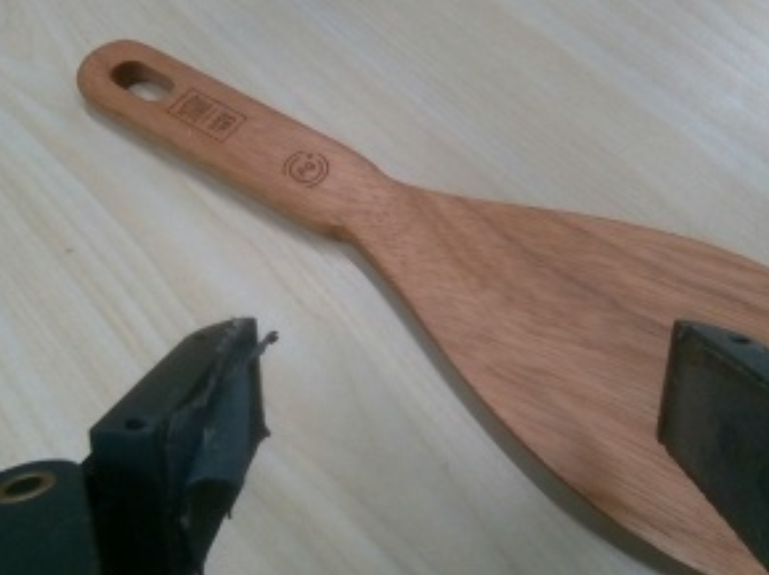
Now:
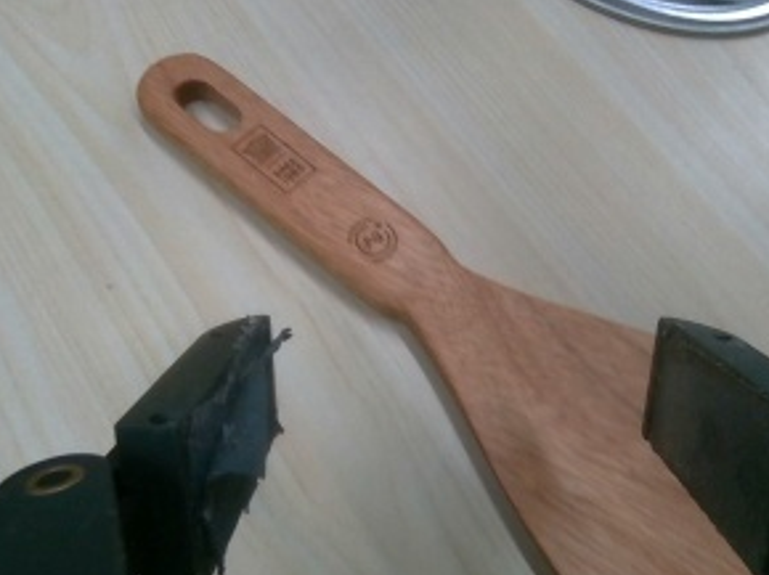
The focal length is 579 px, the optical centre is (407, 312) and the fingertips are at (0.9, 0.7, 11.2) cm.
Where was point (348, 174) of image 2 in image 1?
[276, 117]
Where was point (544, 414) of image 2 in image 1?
[490, 300]
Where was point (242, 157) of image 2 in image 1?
[178, 118]
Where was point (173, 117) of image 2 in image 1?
[112, 95]
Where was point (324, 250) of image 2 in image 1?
[261, 184]
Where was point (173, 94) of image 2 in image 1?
[110, 75]
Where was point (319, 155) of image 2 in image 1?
[248, 105]
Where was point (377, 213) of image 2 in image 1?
[308, 145]
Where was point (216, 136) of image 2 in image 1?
[152, 104]
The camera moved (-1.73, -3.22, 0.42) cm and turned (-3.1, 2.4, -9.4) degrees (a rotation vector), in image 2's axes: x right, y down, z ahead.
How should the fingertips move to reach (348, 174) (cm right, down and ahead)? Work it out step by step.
Same point in image 1: (276, 117)
Lens distortion: small
Without the rotation = (276, 117) rotated by (3.1, -2.4, 9.4) degrees = (285, 58)
Parallax in y = 58 - 174 = -116 px
Pixels from centre = 58 - 312 = -254 px
Depth = (focal length * move down - pixels from centre * move ahead) / parallax = (579 * (-3.22) - (-254) * 0.42) / (-116) = (-1864.38 - (-106.68)) / (-116) = -1757.7 / (-116) = 15.2 cm
Right of the camera = (x - centre x) * depth / focal length = (348 - 407) * 15.2 / 579 = -1.5 cm
Down from the camera = (y - centre y) * depth / focal length = (174 - 312) * 15.2 / 579 = -3.6 cm
From the fingertips = (right, down, depth) - fingertips = (-1.5, -3.6, 15.2) - (0.9, 0.7, 11.2) = (-2.4, -4.3, 4.0) cm
Between the fingers? no
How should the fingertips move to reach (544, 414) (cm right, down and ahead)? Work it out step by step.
Same point in image 1: (490, 300)
Lens distortion: small
Without the rotation = (490, 300) rotated by (3.1, -2.4, 9.4) degrees = (469, 281)
Parallax in y = 281 - 414 = -133 px
Pixels from centre = 281 - 312 = -31 px
Depth = (focal length * move down - pixels from centre * move ahead) / parallax = (579 * (-3.22) - (-31) * 0.42) / (-133) = (-1864.38 - (-13.02)) / (-133) = -1851.36 / (-133) = 13.9 cm
Right of the camera = (x - centre x) * depth / focal length = (544 - 407) * 13.9 / 579 = 3.3 cm
Down from the camera = (y - centre y) * depth / focal length = (414 - 312) * 13.9 / 579 = 2.4 cm
From the fingertips = (right, down, depth) - fingertips = (3.3, 2.4, 13.9) - (0.9, 0.7, 11.2) = (2.4, 1.7, 2.7) cm
Between the fingers? no
